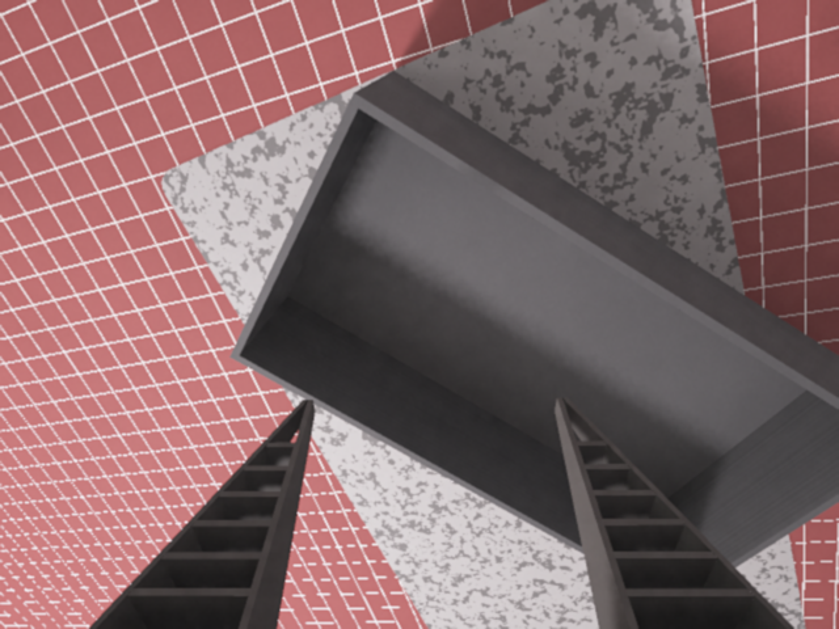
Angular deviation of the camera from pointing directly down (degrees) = 31
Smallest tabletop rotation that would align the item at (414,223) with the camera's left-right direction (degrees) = 30
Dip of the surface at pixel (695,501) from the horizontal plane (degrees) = 90
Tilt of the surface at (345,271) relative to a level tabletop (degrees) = 0
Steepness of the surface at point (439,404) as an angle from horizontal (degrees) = 90
